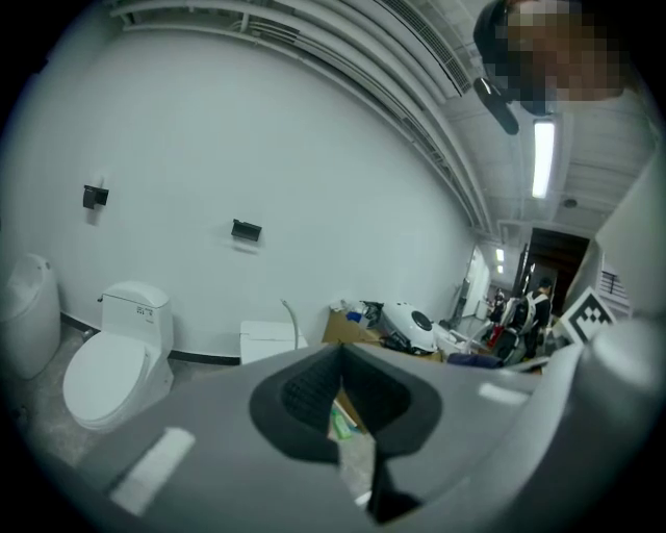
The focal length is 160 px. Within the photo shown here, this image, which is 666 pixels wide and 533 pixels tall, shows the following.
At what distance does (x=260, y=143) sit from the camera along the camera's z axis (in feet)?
2.695

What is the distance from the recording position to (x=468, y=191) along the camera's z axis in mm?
1920

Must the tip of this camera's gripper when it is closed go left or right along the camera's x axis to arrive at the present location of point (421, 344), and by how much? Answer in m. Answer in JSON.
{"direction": "right", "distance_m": 0.541}

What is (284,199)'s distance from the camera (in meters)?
0.999

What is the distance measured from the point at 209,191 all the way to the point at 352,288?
1354 mm

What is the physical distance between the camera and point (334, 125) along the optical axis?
101.8 cm

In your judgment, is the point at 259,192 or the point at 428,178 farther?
the point at 428,178

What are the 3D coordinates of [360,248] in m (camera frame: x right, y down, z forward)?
(0.215, -0.166, 1.403)

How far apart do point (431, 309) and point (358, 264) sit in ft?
6.780

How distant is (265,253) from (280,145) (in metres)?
0.768

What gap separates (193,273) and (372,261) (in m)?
1.462

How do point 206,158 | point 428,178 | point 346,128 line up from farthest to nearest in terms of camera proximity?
point 428,178 → point 346,128 → point 206,158

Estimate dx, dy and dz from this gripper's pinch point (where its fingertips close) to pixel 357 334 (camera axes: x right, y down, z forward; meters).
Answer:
(0.137, 0.431, 0.939)

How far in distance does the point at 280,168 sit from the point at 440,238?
240.0 centimetres

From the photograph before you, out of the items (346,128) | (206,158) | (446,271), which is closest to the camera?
(206,158)

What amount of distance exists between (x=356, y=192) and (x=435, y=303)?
2542 mm

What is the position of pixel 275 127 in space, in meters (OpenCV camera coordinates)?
(-0.427, -0.965, 0.830)

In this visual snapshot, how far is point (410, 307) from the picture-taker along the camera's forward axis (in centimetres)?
111.9

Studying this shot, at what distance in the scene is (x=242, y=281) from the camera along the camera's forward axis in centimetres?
98.4

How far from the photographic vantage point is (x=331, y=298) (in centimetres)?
137.0

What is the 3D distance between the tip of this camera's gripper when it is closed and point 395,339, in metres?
1.033

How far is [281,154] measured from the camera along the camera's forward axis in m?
0.908

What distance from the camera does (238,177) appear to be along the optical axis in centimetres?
82.2

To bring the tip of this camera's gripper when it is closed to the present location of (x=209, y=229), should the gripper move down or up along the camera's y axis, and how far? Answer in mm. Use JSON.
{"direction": "up", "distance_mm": 286}

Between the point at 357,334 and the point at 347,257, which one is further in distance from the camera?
the point at 347,257

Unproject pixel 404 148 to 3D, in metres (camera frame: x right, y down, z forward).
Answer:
(0.756, -1.331, 1.432)

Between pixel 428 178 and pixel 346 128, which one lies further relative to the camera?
pixel 428 178
